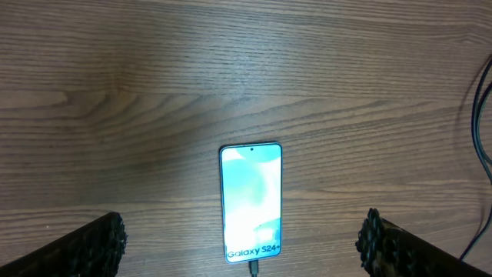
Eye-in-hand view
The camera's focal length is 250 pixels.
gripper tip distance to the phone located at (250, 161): 199 millimetres
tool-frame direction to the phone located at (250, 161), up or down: down
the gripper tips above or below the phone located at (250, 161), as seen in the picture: below
